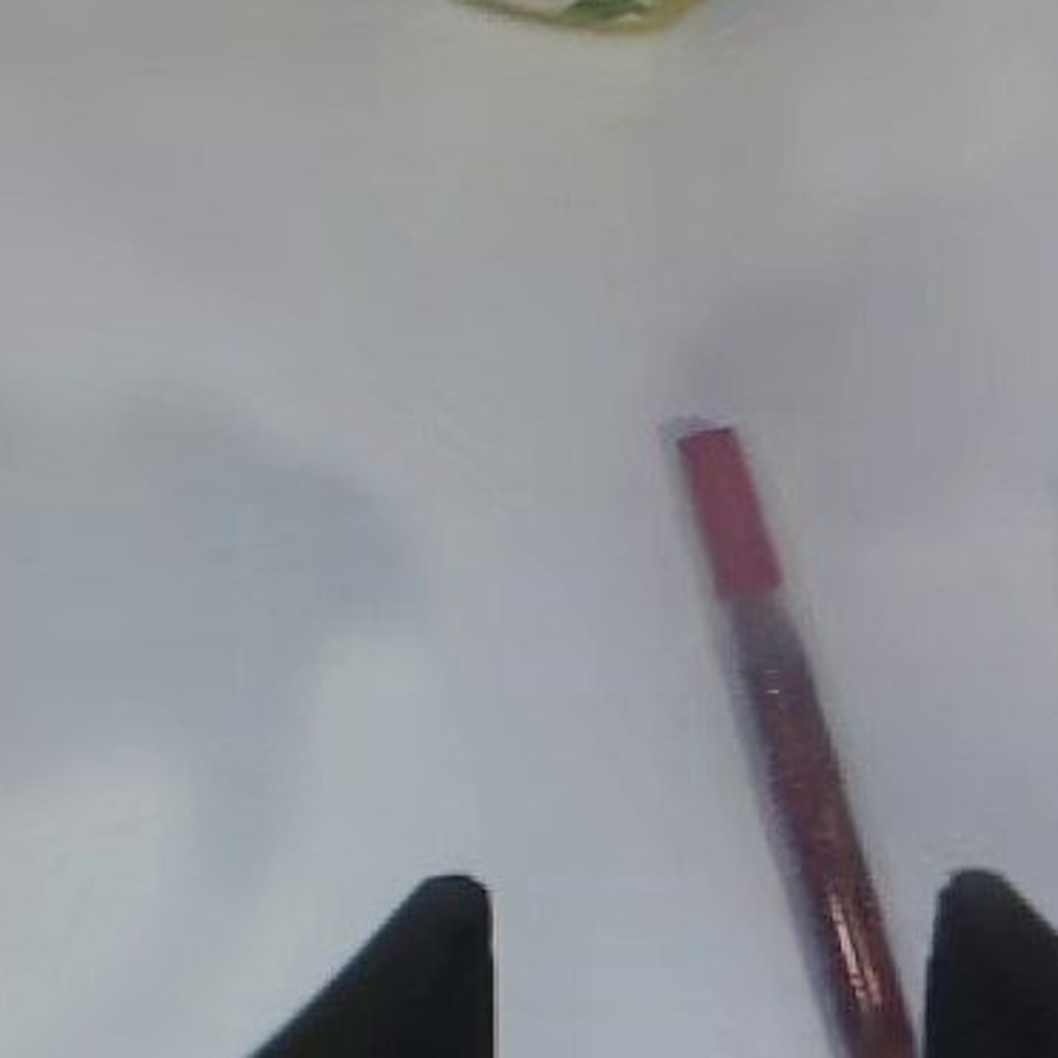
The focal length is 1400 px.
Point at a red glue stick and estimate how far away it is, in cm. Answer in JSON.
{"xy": [794, 748], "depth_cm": 26.7}
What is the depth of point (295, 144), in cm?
26.3
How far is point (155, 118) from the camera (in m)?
0.26
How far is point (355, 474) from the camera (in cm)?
26.1
